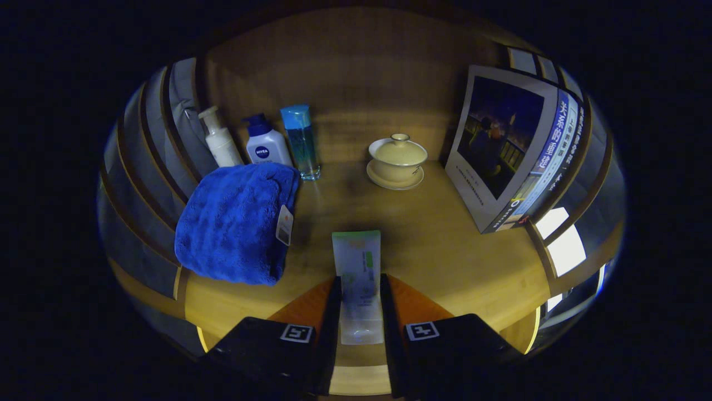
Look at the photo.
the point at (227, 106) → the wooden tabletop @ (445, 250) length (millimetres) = 413
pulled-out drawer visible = false
